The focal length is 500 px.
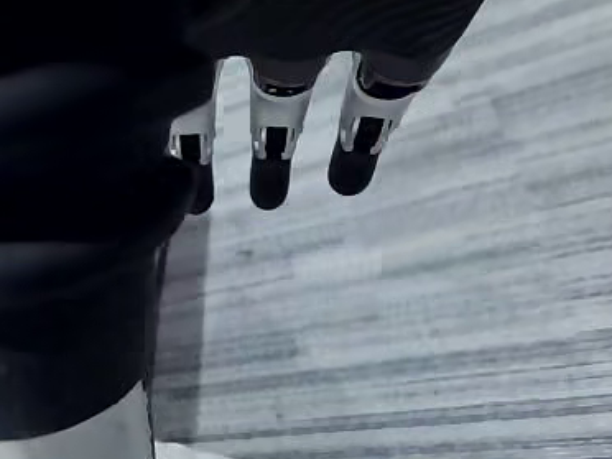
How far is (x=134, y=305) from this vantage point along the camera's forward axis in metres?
0.060

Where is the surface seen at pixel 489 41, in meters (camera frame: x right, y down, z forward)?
(0.218, -0.227, 0.700)

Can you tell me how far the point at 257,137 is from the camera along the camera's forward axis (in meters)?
0.168

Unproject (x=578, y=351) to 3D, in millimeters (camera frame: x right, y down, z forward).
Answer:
(214, 100, 436)

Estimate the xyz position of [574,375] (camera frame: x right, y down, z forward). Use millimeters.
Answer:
(208, 117, 424)

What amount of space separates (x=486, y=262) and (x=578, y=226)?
8.2cm

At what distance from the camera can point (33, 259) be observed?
1.87 inches

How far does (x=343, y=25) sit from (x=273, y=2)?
0.042ft

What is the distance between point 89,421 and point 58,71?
42mm

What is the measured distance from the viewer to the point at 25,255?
47 millimetres

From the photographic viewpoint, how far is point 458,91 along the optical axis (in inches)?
26.07

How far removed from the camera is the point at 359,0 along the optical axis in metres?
0.065

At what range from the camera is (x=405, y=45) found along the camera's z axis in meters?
0.079

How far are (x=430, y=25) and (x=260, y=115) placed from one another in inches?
3.54

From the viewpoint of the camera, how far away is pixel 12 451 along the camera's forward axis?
0.052m

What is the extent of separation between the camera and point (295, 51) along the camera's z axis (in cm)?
7.4
